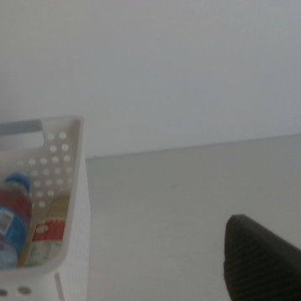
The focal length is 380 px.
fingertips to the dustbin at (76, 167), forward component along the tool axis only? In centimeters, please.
23.9

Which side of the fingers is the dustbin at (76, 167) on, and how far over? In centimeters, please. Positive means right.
-2.8

